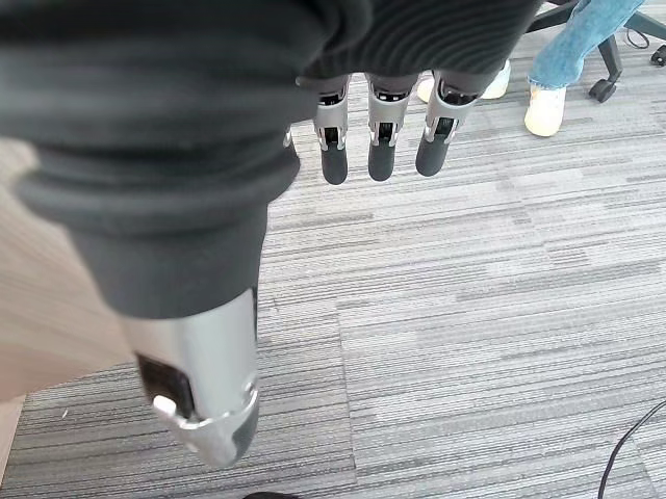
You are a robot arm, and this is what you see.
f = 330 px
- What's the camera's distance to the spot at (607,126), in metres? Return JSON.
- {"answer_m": 0.74}
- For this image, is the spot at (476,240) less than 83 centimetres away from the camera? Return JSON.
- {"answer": true}
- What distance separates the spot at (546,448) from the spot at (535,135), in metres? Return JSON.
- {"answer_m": 0.63}
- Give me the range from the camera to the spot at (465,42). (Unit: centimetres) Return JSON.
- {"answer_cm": 7}
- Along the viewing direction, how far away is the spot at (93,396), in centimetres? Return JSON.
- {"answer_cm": 51}
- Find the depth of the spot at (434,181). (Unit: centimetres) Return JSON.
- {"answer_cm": 69}
